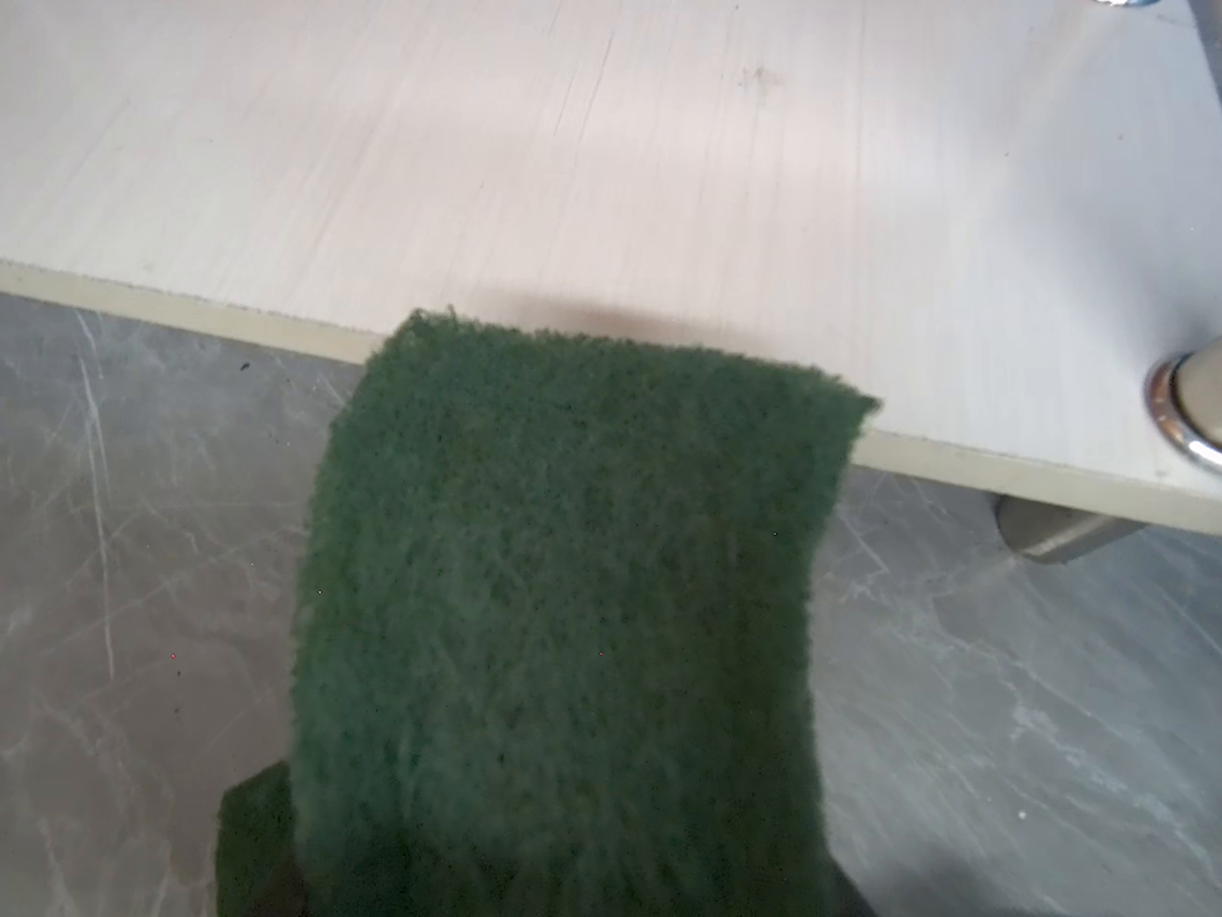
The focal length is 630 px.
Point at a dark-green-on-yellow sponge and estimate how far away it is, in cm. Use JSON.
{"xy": [551, 818], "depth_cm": 6.7}
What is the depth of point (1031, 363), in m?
0.146
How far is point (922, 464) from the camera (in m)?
0.146
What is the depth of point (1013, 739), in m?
0.172
